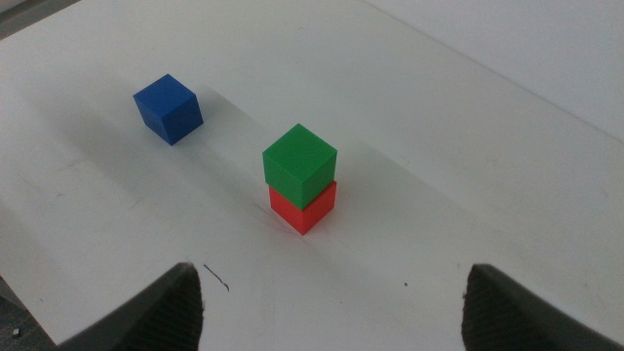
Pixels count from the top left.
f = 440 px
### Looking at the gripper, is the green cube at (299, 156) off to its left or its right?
Left

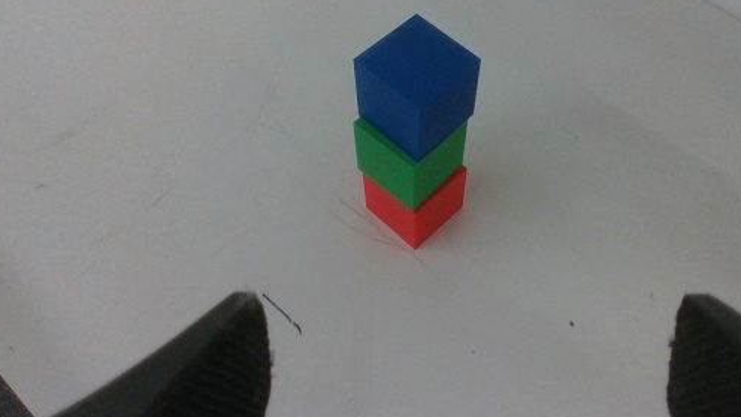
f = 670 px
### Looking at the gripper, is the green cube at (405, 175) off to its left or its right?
Left

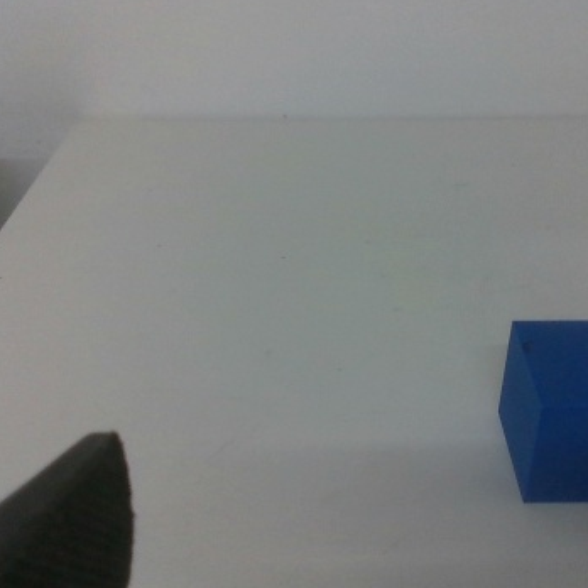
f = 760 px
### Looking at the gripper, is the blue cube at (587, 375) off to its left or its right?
Right

